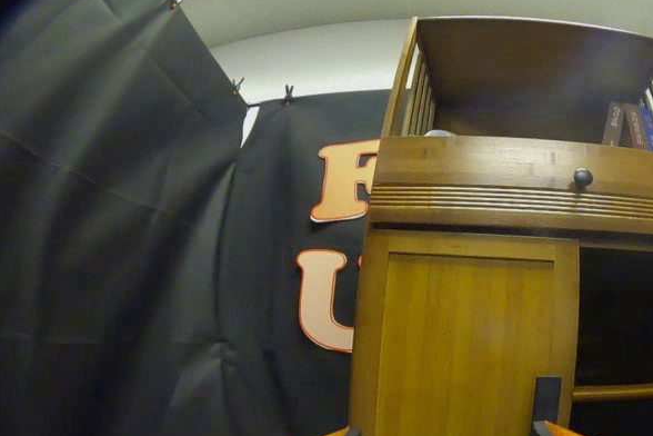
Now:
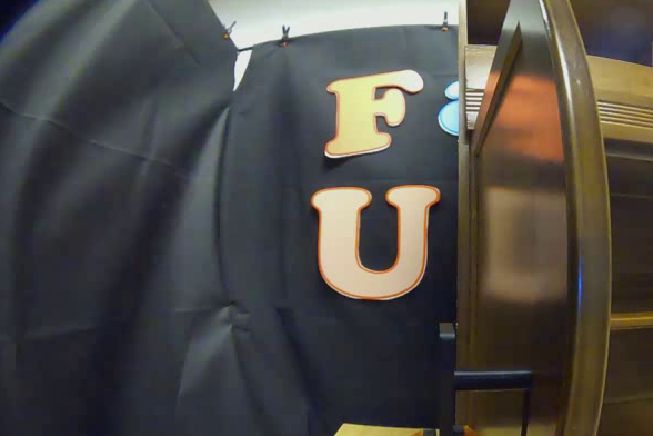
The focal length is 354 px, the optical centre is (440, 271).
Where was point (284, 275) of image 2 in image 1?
[272, 322]
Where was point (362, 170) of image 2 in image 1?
[342, 235]
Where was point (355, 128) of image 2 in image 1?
[338, 194]
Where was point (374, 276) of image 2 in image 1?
[344, 331]
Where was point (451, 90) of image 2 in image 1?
hidden
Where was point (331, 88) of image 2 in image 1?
[322, 153]
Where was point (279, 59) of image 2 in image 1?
[281, 119]
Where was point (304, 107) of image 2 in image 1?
[299, 169]
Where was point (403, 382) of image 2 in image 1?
hidden
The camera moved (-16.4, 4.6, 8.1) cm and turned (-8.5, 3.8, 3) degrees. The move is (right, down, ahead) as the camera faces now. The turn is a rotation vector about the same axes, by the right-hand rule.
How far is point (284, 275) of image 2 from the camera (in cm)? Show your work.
Match in image 1: (272, 322)
Lens distortion: too large to triangulate
Depth by eye ≈ 94.0 cm
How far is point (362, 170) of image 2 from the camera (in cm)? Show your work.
Match in image 1: (342, 235)
Lens distortion: too large to triangulate
Depth by eye ≈ 87.6 cm
